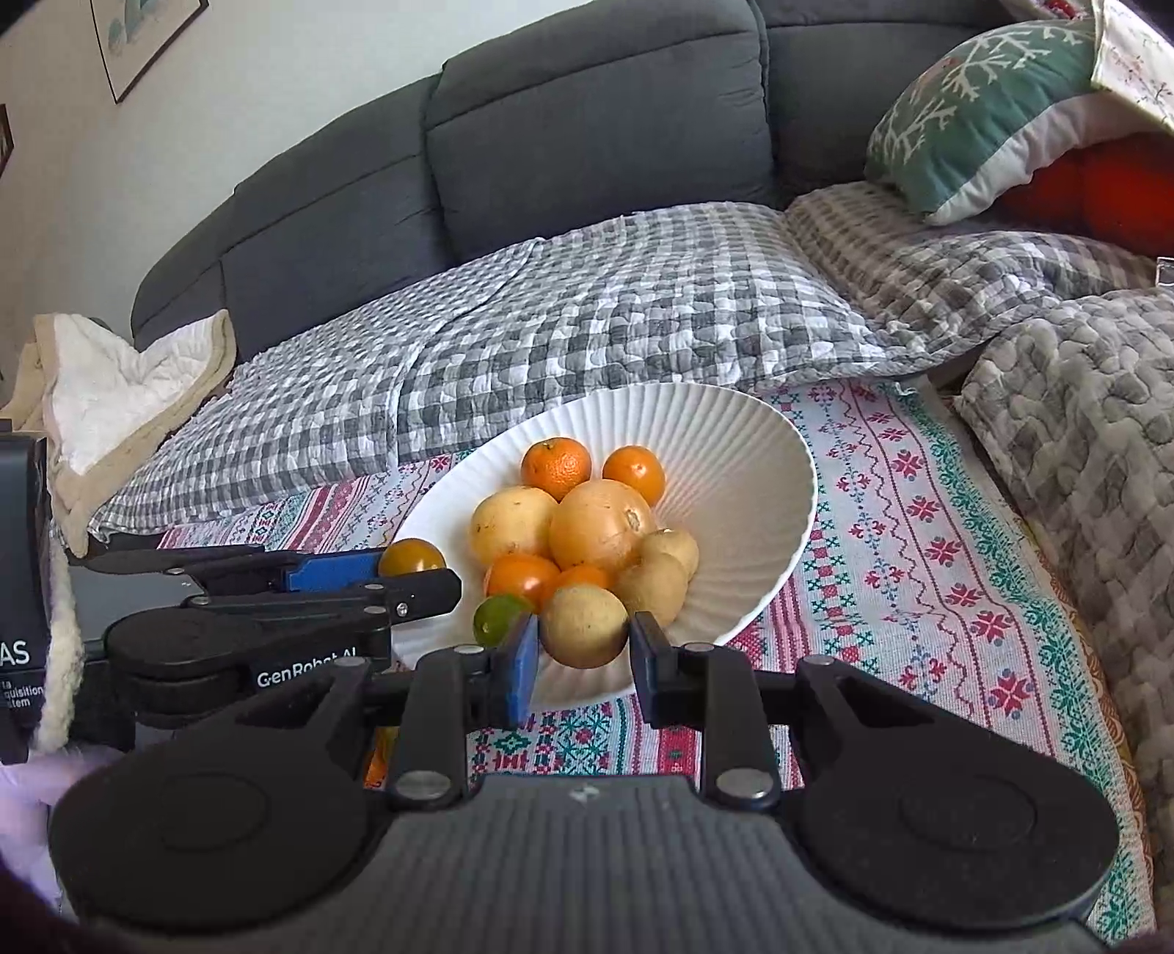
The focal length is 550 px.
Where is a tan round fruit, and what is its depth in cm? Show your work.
Pixel: (585, 624)
Endpoints: (584, 583), (584, 669)
Span in the image = 669 - 583 = 86 px
Physical span: about 2.3 cm
Distance from the camera = focal length * physical span / span in the image = 550 * 2.3 / 86 = 14.7 cm
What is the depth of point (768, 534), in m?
0.208
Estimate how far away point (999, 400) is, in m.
0.215
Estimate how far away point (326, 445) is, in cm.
44.0
